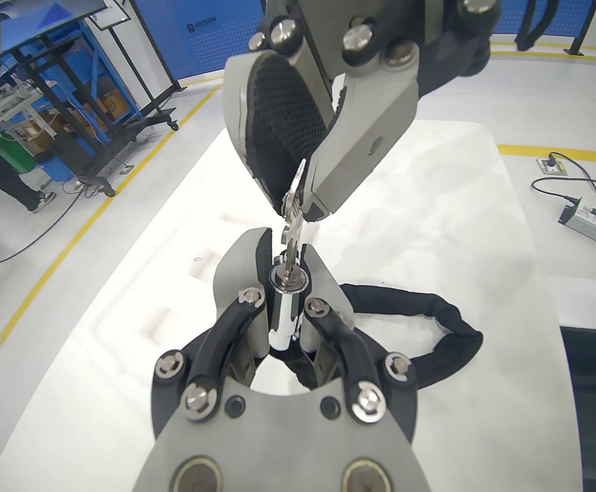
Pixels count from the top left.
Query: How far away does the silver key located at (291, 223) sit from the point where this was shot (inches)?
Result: about 3.6 in
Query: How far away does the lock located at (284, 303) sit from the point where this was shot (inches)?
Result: about 3.8 in
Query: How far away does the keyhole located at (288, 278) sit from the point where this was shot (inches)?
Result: about 3.9 in
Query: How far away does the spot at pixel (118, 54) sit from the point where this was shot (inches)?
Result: about 87.7 in
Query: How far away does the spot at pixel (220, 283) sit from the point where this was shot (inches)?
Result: about 3.7 in
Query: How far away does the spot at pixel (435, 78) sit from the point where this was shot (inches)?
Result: about 2.6 in
